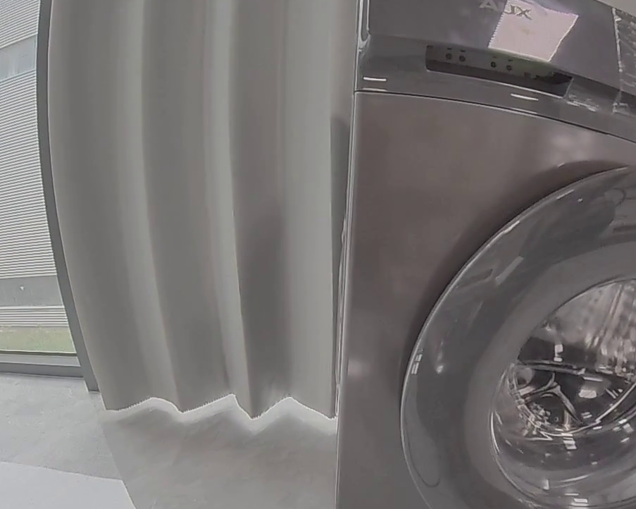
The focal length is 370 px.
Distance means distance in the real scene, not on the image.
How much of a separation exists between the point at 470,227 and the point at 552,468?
361 mm

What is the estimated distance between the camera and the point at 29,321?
4.003 ft

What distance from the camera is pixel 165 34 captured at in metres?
0.764

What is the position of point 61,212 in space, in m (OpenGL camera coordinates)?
(-0.625, 0.131, -0.825)

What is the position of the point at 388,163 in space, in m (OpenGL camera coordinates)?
(0.055, 0.074, -0.298)

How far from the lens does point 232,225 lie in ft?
2.722

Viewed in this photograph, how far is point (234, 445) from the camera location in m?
0.864

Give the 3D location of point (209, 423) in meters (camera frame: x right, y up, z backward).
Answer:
(-0.320, -0.467, -0.956)

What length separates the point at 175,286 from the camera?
0.890 meters

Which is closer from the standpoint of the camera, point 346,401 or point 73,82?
point 346,401

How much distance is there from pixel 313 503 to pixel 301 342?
1.298 feet

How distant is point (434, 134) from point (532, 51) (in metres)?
0.106

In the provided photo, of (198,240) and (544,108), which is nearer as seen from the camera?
(544,108)

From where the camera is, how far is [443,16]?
259 mm

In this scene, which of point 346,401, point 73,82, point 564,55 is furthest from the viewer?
point 73,82

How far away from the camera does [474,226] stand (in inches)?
12.00

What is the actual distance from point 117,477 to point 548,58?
1.074 meters

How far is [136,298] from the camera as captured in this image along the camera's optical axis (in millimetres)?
929

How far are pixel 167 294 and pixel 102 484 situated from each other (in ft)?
1.634

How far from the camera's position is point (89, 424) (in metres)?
0.924

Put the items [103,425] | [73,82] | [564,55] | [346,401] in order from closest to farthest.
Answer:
1. [564,55]
2. [346,401]
3. [73,82]
4. [103,425]

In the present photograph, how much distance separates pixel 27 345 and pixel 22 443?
1.840 ft

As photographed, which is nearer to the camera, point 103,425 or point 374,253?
point 374,253
